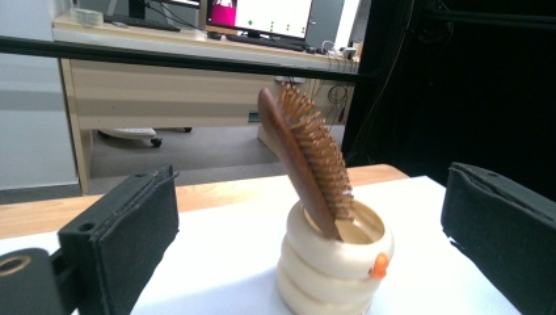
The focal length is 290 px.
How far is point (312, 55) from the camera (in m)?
1.537
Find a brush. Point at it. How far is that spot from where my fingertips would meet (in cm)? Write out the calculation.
Where the fingertips would meet: pixel (303, 176), depth ≈ 11.4 cm
Brush: pixel (303, 145), depth ≈ 18.7 cm
Forward = object depth − fingertip depth = 18.7 − 11.4 = 7.3 cm
Right of the fingertips ≈ 0.7 cm
Down from the fingertips ≈ -1.6 cm
Total distance = √(forward² + right² + down²) = √(7.3² + 0.7² + (-1.6)²) = 7.5 cm
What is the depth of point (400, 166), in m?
1.617
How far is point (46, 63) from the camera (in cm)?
103.7
